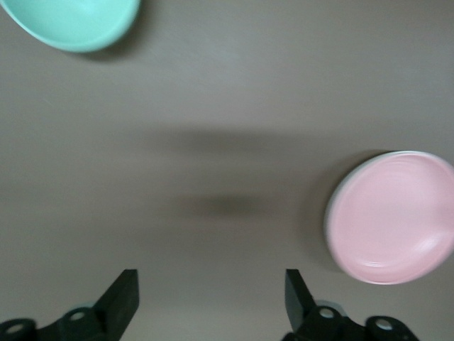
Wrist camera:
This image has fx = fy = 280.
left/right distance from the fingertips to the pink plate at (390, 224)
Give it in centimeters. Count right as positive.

24.8

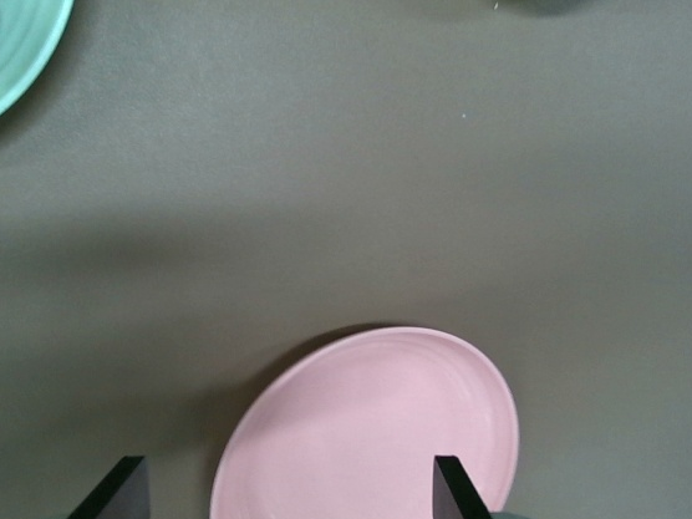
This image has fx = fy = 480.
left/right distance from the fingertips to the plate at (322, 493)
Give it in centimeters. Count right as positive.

1.0

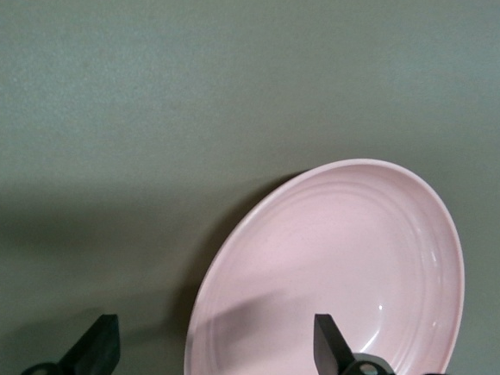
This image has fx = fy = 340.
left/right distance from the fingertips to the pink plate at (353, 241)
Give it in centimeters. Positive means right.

8.4

